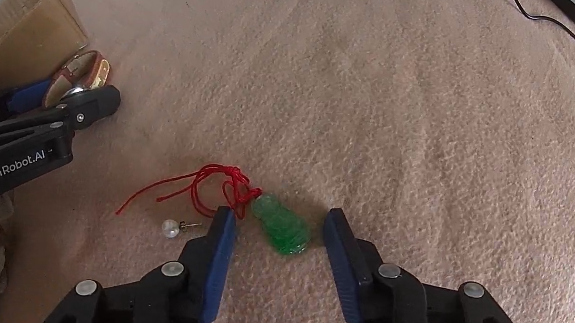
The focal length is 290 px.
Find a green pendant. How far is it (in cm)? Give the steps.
Pixel: (287, 231)
Edge pixels: (255, 199), (304, 249)
Size in pixels = sqrt((304 - 255)**2 + (249 - 199)**2) = 70 px
Real size ~ 3.0 cm
Distance = focal length * real size / size in pixels = 290 * 3.0 / 70 = 12.4 cm
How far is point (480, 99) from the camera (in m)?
0.137
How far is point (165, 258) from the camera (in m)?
0.120
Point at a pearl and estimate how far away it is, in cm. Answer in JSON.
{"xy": [171, 227], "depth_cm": 12.2}
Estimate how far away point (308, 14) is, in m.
0.182
